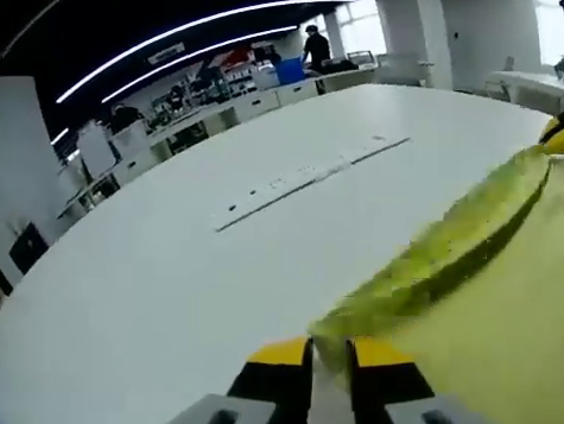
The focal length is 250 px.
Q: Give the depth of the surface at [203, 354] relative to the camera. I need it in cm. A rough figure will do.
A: 14 cm.
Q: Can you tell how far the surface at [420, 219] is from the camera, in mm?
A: 176 mm.
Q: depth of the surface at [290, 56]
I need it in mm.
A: 5972 mm.
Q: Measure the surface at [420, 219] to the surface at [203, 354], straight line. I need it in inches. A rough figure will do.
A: 7 in.
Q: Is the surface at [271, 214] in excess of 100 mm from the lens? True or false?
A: True.
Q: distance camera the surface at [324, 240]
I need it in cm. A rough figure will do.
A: 19 cm.
